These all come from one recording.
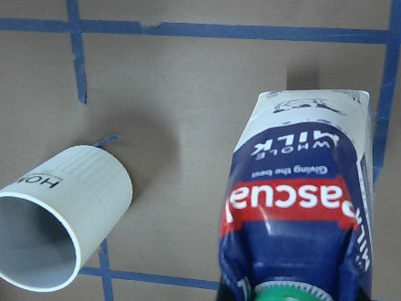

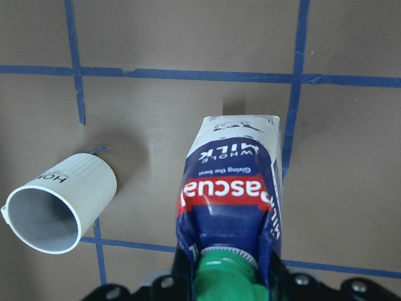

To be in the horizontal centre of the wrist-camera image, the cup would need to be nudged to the right.
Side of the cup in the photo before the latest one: left.
